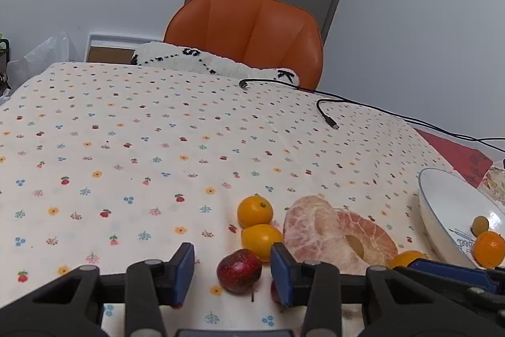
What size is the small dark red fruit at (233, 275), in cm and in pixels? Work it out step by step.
True span ≈ 2.6 cm
Endpoints: (223, 287), (254, 254)
Apparent span = √((254 - 223)² + (287 - 254)²) = 45 px
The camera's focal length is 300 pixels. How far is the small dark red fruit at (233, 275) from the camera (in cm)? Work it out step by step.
Depth = focal length × true span / apparent span = 300 × 2.6 / 45 = 17.3 cm
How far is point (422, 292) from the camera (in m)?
0.073
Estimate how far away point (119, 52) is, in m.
1.399
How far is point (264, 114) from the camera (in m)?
0.395
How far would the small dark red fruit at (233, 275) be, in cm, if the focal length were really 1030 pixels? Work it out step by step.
Depth = focal length × true span / apparent span = 1030 × 2.6 / 45 = 59.5 cm
